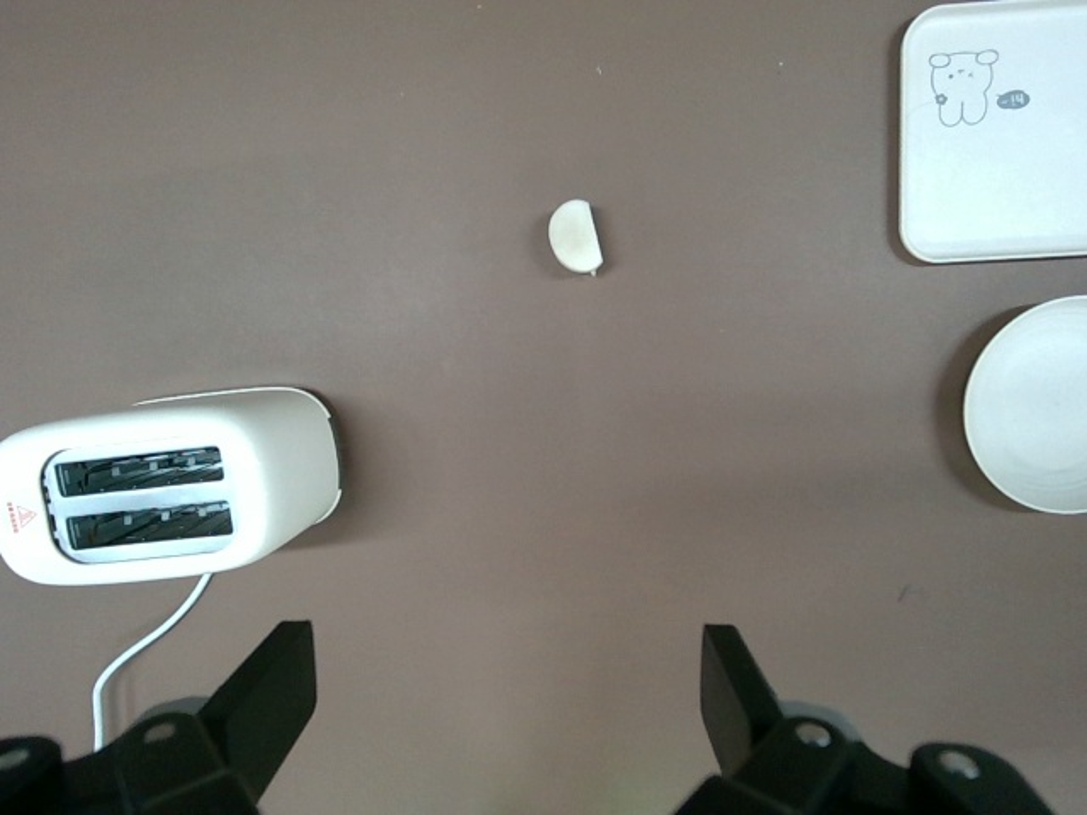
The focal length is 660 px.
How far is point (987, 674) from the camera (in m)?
0.652
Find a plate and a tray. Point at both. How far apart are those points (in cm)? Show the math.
Plate: pixel (1035, 404), depth ≈ 61.6 cm
Tray: pixel (1001, 155), depth ≈ 59.4 cm
Difference in the image plane ≈ 23.2 cm
Depth difference = 61.6 - 59.4 = 2.2 cm
Straight-line distance = √(difference in the image plane² + depth difference²) = √(23.2² + 2.2²) = 23.3 cm
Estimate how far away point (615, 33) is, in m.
0.595
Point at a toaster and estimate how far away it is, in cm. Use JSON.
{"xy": [255, 488], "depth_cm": 48.7}
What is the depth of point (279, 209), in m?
0.620
